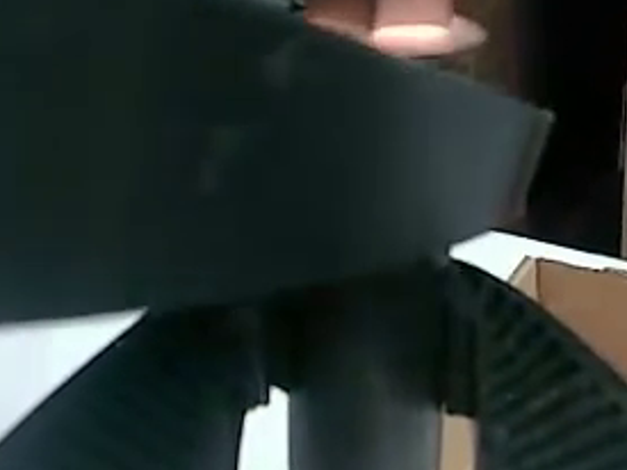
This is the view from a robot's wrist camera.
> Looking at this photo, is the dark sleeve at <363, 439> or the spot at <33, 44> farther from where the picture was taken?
the dark sleeve at <363, 439>
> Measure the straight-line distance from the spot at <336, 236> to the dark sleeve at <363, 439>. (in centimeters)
around 4.2 centimeters
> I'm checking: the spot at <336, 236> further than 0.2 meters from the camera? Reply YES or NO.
NO
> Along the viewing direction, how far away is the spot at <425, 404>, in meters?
around 0.135 meters
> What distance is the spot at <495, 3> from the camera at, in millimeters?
around 1676 millimeters
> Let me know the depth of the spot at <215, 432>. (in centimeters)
around 10.6 centimeters
